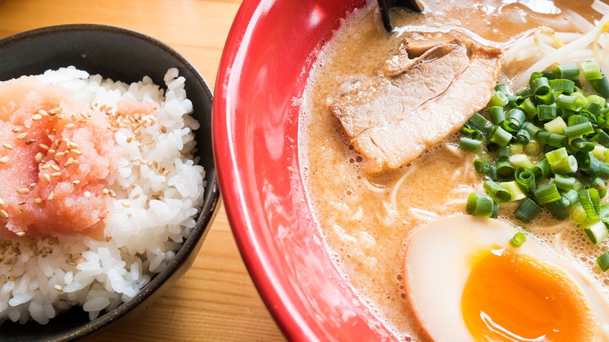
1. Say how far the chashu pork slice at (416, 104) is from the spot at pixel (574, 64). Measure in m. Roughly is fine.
~0.07 meters
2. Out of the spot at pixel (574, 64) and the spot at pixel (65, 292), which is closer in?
The spot at pixel (65, 292) is nearer the lens.
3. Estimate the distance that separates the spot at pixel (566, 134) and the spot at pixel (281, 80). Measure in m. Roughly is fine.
Close to 0.10 meters.
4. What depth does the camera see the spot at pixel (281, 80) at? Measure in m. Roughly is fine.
Looks like 0.20 meters.
